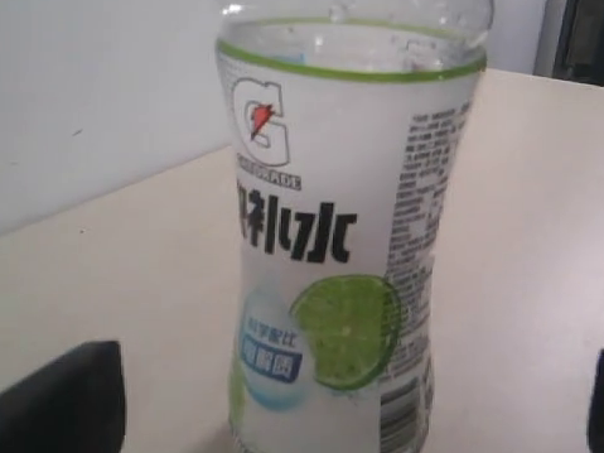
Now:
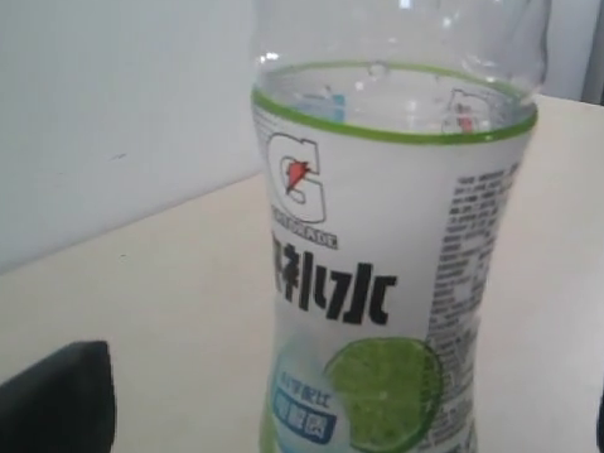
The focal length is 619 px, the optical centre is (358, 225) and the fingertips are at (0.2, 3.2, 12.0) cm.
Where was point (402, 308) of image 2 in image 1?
[363, 245]
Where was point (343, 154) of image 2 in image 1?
[306, 95]
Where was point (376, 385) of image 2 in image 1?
[339, 322]
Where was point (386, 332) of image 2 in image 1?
[347, 270]
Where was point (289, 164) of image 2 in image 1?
[254, 109]
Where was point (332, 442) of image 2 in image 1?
[298, 379]
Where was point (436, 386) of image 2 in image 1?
[395, 321]
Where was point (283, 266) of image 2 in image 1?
[248, 213]
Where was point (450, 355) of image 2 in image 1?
[408, 290]
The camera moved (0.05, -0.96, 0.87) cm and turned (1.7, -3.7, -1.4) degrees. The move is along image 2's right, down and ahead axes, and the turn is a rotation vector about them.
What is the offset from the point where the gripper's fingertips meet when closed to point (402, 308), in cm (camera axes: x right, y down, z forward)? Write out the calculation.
Same point in image 1: (363, 245)
Lens distortion: small
Corrected for the turn = (363, 245) rotated by (-1.7, 3.7, 1.4) degrees = (402, 264)
Shift in y = 264 - 308 = -44 px
Pixels from centre = 264 - 225 = 39 px
Depth = (focal length · move down - pixels from centre · move ahead) / shift = (619 · (-0.96) - 39 · 0.87) / (-44) = (-594.24 - 33.93) / (-44) = -628.17 / (-44) = 14.3 cm
Right of the camera = (x - centre x) · depth / focal length = (402 - 358) · 14.3 / 619 = 1.0 cm
Down from the camera = (y - centre y) · depth / focal length = (308 - 225) · 14.3 / 619 = 1.9 cm
From the fingertips = (right, down, depth) - fingertips = (1.0, 1.9, 14.3) - (0.2, 3.2, 12.0) = (0.8, -1.3, 2.3) cm
Between the fingers? no
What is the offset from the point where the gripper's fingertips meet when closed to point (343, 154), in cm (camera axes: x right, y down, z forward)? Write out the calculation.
Same point in image 1: (306, 95)
Lens distortion: small
Corrected for the turn = (306, 95) rotated by (-1.7, 3.7, 1.4) degrees = (349, 114)
Shift in y = 114 - 154 = -40 px
Pixels from centre = 114 - 225 = -111 px
Depth = (focal length · move down - pixels from centre · move ahead) / shift = (619 · (-0.96) - (-111) · 0.87) / (-40) = (-594.24 - (-96.57)) / (-40) = -497.67 / (-40) = 12.4 cm
Right of the camera = (x - centre x) · depth / focal length = (343 - 358) · 12.4 / 619 = -0.3 cm
Down from the camera = (y - centre y) · depth / focal length = (154 - 225) · 12.4 / 619 = -1.4 cm
From the fingertips = (right, down, depth) - fingertips = (-0.3, -1.4, 12.4) - (0.2, 3.2, 12.0) = (-0.5, -4.6, 0.4) cm
Between the fingers? no
